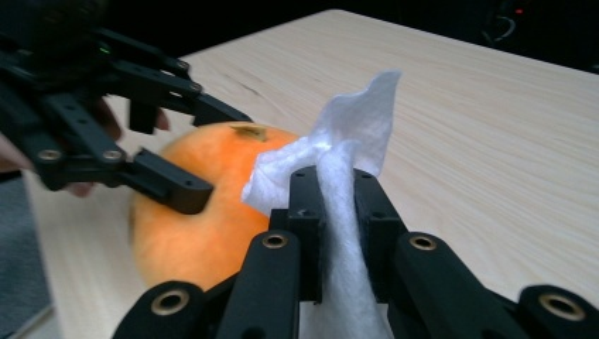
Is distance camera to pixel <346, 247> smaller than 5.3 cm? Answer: No
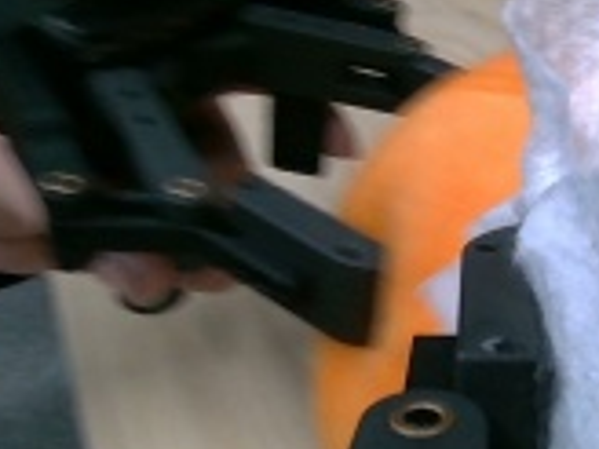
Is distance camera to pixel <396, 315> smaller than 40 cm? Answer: Yes
